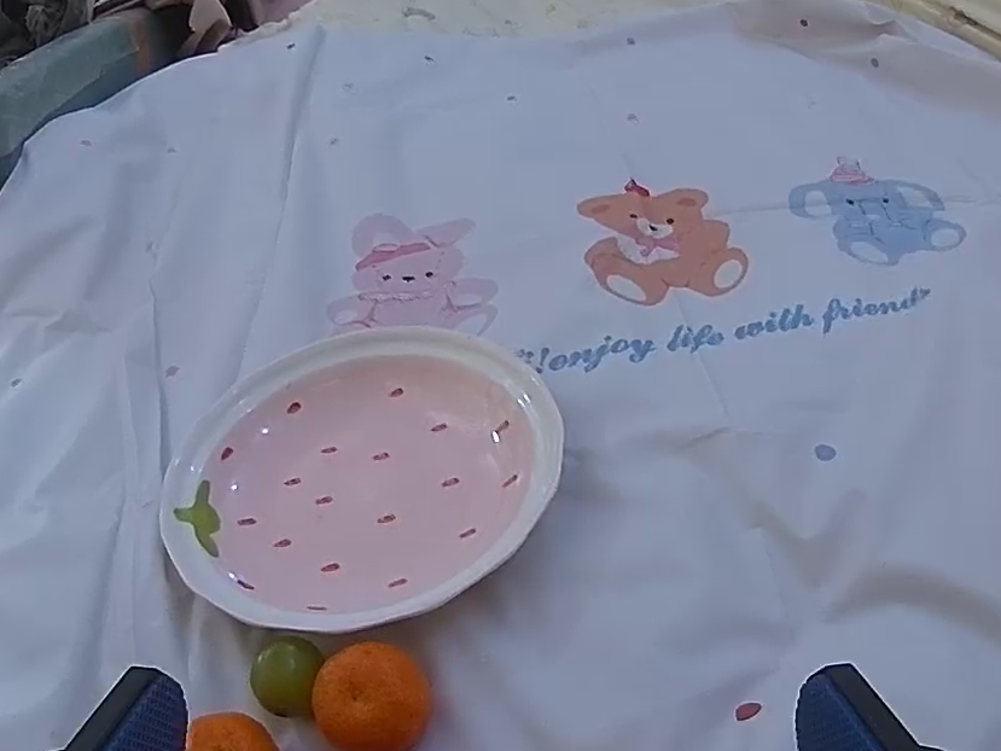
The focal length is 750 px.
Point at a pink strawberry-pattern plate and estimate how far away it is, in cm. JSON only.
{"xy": [534, 505], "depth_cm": 32.0}
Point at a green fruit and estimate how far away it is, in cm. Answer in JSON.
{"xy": [283, 676], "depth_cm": 27.3}
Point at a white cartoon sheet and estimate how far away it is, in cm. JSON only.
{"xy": [884, 505], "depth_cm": 29.5}
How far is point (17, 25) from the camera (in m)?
0.692
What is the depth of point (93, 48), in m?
0.669
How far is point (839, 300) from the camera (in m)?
0.396
